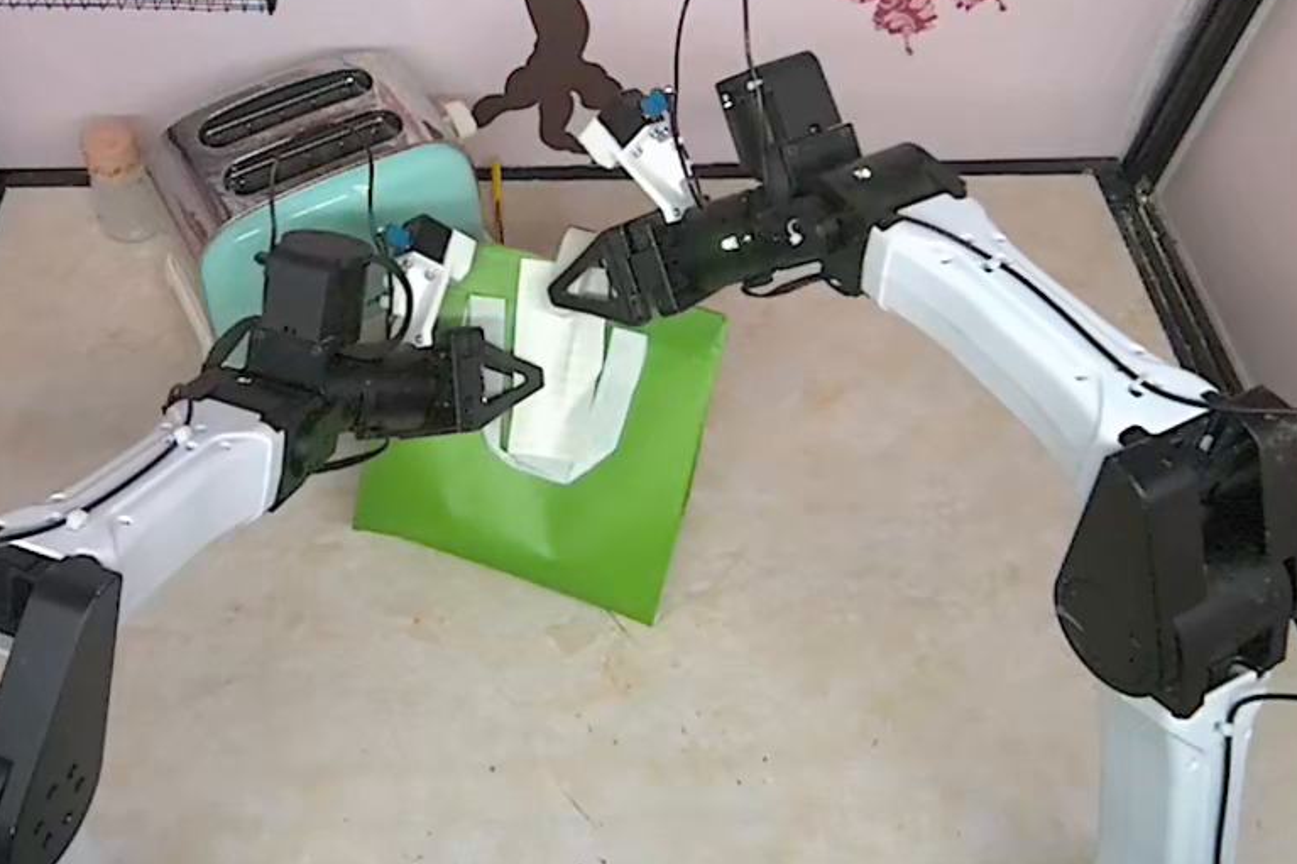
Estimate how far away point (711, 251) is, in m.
0.776
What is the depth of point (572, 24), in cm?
116.2
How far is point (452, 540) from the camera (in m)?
0.906
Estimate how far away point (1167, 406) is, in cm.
54.1
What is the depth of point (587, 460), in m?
0.862
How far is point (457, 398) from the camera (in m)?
0.781
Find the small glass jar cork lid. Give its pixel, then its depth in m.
(117, 147), 1.105 m
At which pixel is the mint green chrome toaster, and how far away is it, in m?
(355, 142), 1.004 m
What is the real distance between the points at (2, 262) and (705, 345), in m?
0.712
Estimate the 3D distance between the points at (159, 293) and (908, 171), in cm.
70.2
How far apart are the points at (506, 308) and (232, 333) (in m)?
0.211
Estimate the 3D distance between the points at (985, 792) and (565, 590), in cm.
32.1
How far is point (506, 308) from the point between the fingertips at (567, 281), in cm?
4.7
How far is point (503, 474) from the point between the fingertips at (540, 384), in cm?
6.9
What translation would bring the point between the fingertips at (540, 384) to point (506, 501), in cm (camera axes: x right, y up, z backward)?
-2.4, -8.4, -0.5
